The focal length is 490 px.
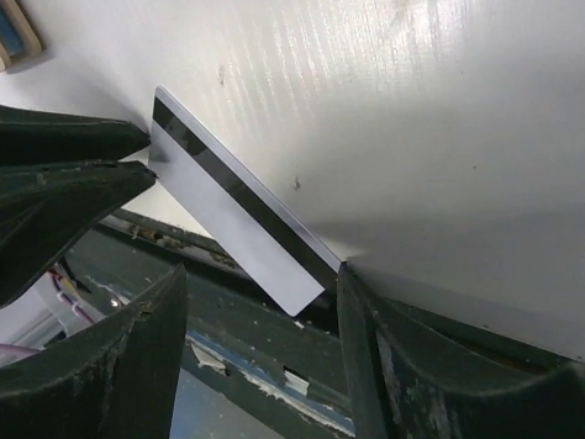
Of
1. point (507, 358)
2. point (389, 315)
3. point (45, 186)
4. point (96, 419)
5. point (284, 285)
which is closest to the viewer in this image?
point (96, 419)

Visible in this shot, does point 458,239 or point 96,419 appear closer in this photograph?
point 96,419

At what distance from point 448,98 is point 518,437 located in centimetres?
6.3

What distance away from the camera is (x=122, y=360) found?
0.09 metres

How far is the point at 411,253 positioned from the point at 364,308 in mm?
24

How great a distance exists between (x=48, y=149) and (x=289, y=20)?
4.47 inches

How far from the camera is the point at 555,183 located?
3.41 inches

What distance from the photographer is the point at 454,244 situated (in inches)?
4.40

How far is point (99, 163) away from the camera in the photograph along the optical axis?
0.534 ft

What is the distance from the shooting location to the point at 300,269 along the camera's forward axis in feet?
0.54

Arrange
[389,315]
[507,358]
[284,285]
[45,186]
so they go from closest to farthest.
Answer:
[389,315] → [507,358] → [45,186] → [284,285]

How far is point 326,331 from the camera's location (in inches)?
7.37

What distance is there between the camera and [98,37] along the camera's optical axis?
162 mm

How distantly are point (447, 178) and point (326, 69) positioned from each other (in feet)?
0.12

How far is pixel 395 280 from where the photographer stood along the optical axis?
135 mm

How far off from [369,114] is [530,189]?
3.6 centimetres

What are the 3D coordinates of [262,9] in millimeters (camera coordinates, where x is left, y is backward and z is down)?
(7, -107, -47)

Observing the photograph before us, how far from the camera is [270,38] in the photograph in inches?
4.37

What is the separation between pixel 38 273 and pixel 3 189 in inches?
1.76

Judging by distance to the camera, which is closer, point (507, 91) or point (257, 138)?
point (507, 91)

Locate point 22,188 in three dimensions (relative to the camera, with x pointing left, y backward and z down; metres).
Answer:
(0.083, -0.146, -0.010)

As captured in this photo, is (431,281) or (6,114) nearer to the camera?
(431,281)

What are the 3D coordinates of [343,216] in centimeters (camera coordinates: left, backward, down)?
(-1.4, -13.3, -0.1)
